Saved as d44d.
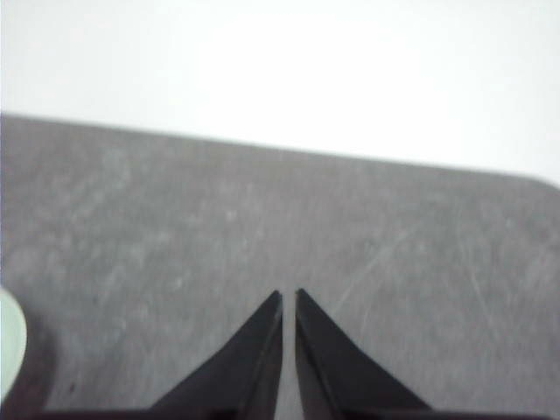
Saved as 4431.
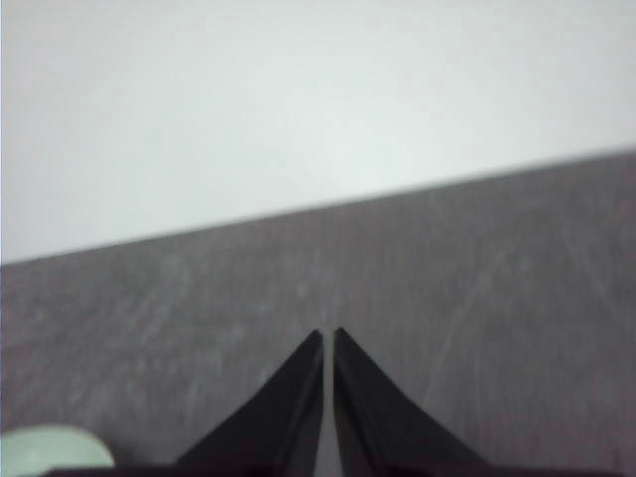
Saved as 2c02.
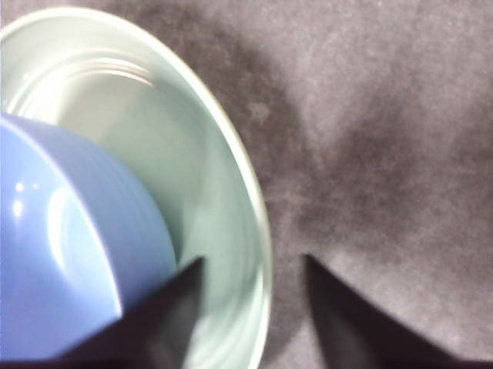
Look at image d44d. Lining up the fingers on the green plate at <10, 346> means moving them 0.181 meters to the left and 0.104 meters down.
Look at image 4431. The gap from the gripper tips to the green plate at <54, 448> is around 0.293 meters.
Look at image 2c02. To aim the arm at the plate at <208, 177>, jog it 0.018 meters to the left and 0.027 meters up.
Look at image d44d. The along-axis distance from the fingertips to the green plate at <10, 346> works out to 0.103 meters.
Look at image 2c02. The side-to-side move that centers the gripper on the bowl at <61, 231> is 0.084 meters to the left.
